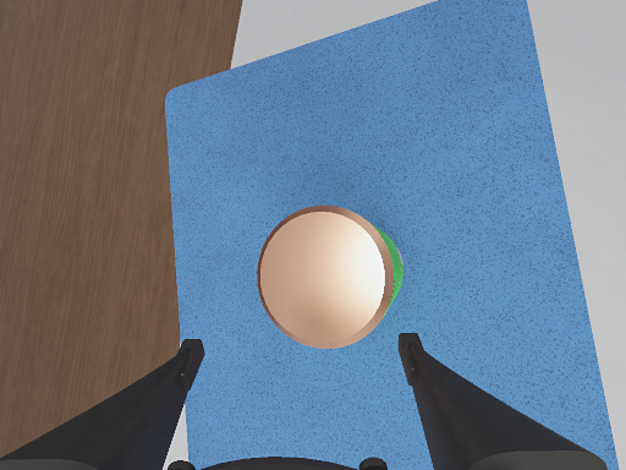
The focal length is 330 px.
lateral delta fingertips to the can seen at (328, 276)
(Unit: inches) About 0.5 in to the right, I think.
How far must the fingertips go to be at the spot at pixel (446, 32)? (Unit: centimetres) I estimate 27.1 cm.
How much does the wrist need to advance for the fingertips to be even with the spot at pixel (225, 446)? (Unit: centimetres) 9.7 cm.
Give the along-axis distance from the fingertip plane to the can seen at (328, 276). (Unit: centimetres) That'd be 5.2 cm.
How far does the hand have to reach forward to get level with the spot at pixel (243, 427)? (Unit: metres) 0.101 m ahead.
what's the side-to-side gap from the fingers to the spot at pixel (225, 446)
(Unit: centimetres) It's 7.6 cm to the left.
